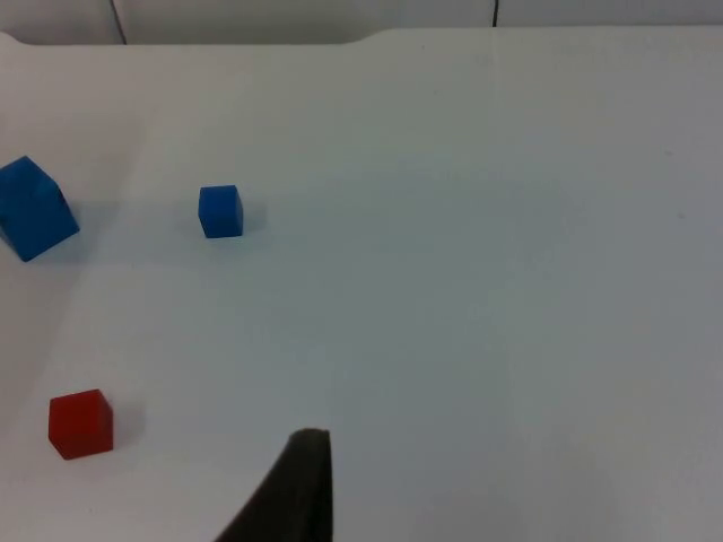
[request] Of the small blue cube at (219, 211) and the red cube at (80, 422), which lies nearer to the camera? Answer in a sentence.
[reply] Comparing how far the small blue cube at (219, 211) and the red cube at (80, 422) are from the camera, the nearer is the red cube.
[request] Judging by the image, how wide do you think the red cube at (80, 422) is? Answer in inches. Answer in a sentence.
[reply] The width of the red cube at (80, 422) is 1.5 inches.
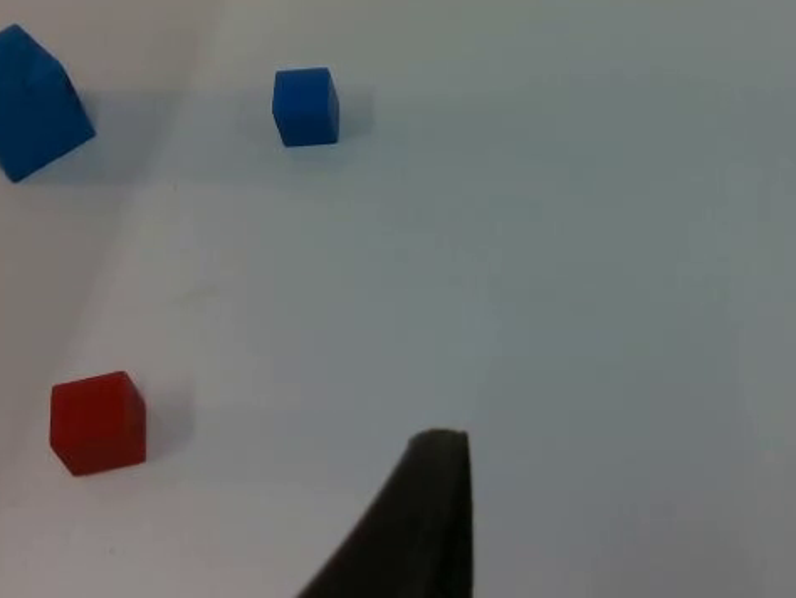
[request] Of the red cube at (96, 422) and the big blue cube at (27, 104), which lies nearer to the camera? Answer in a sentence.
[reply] Comparing how far the red cube at (96, 422) and the big blue cube at (27, 104) are from the camera, the nearer is the red cube.
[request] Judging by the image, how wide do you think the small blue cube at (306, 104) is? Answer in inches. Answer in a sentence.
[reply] The width of the small blue cube at (306, 104) is 1.3 inches.
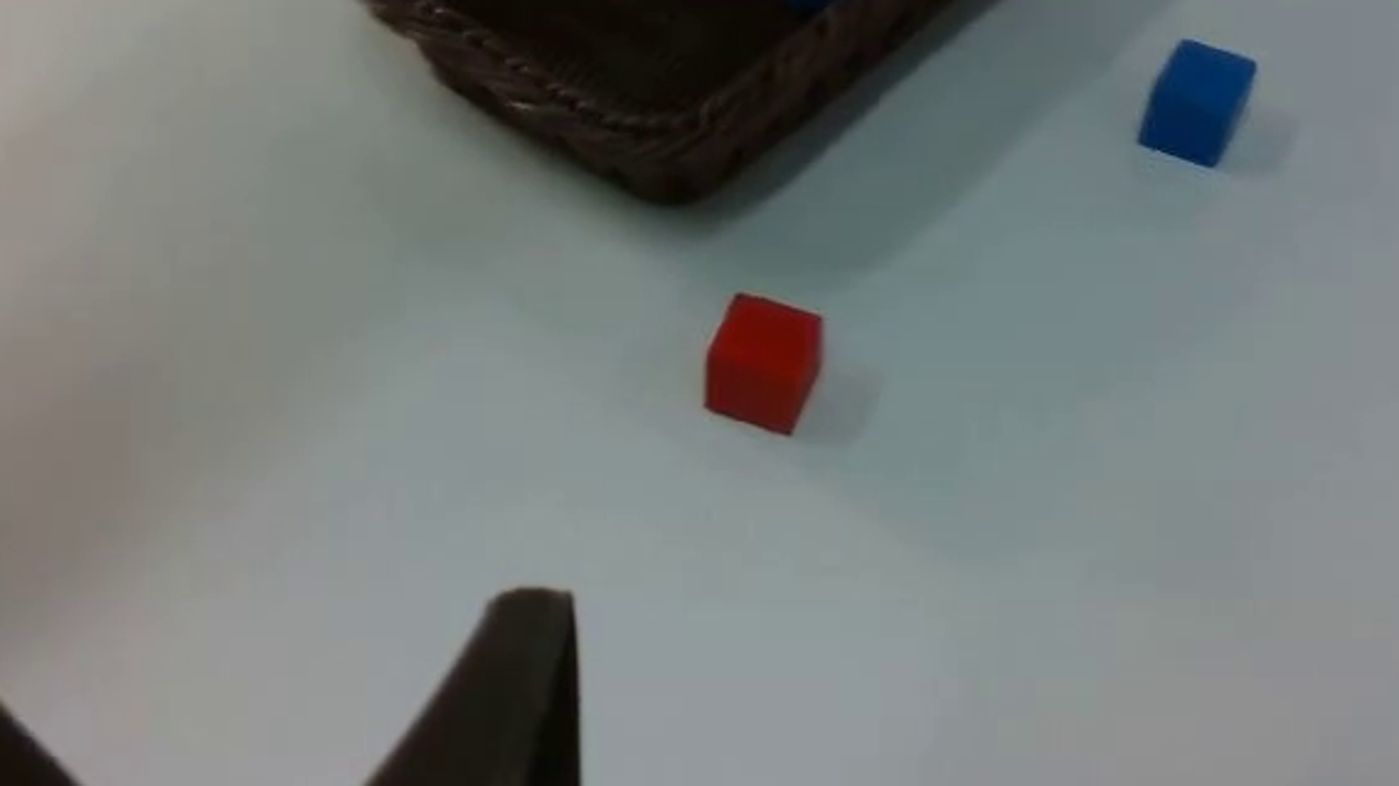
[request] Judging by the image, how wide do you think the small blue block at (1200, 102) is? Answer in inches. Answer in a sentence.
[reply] The width of the small blue block at (1200, 102) is 1.3 inches.
